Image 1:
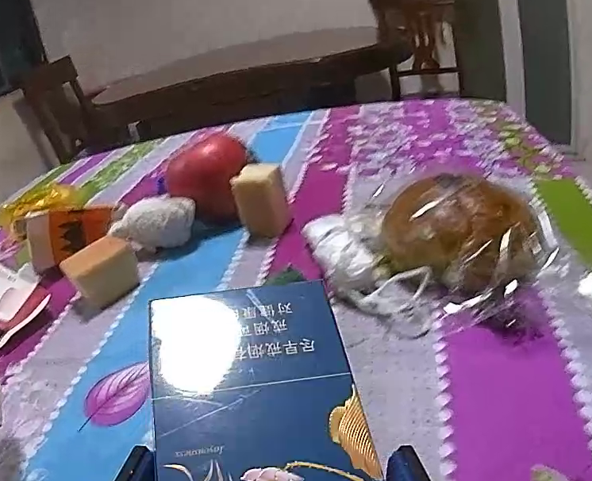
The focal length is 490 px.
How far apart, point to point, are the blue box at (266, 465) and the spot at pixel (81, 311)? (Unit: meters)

0.26

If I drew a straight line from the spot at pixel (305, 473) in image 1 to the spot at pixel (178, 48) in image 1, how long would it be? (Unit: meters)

2.61

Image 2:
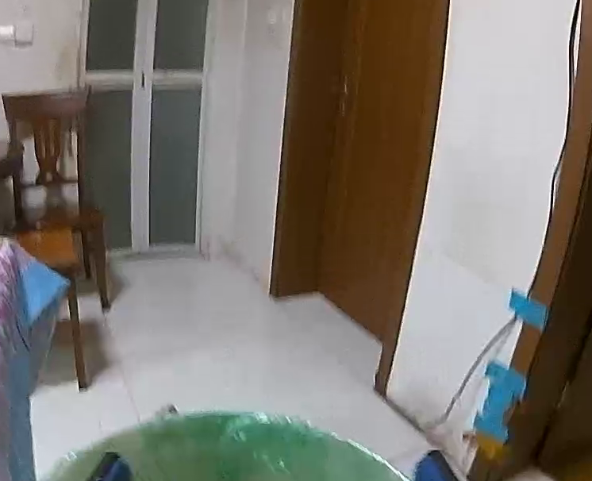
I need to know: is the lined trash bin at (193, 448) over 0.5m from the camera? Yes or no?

No.

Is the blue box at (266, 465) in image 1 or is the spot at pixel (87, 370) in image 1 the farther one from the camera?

spot at pixel (87, 370) in image 1

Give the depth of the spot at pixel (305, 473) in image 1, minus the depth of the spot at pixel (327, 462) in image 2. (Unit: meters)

-0.20

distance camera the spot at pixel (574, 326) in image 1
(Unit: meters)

0.22

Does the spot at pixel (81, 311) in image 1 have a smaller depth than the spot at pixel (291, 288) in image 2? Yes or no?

Yes.

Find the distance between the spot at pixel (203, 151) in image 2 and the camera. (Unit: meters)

2.60

